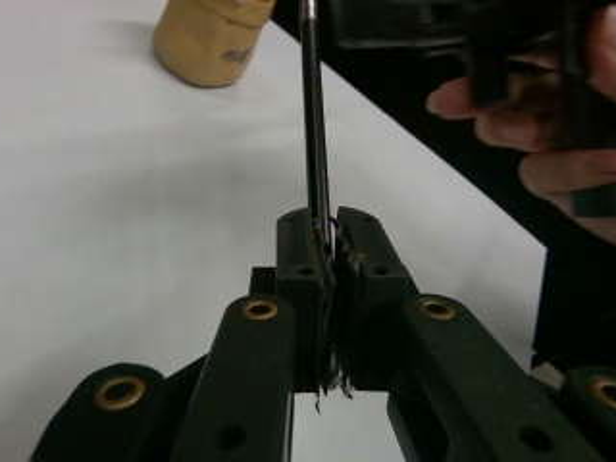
Which object has the greater depth, point (x=205, y=260) or point (x=432, y=428)? -> Point (x=205, y=260).
Which object has the greater depth, point (x=526, y=226) or point (x=385, y=220)? -> Point (x=526, y=226).
Which object has the greater depth, point (x=35, y=287) or point (x=461, y=312)? -> Point (x=35, y=287).
Can you estimate how far point (x=461, y=312) is from point (x=526, y=226)? -> About 50.6 cm.
Please tell me the depth of point (x=555, y=27) as seen from the camera. -> About 17.8 cm.
How far is it from point (x=35, y=287) over to point (x=432, y=428)? -> About 16.4 cm.
What's the length of the vector from point (x=385, y=220) to point (x=555, y=27)? -> About 19.2 cm.
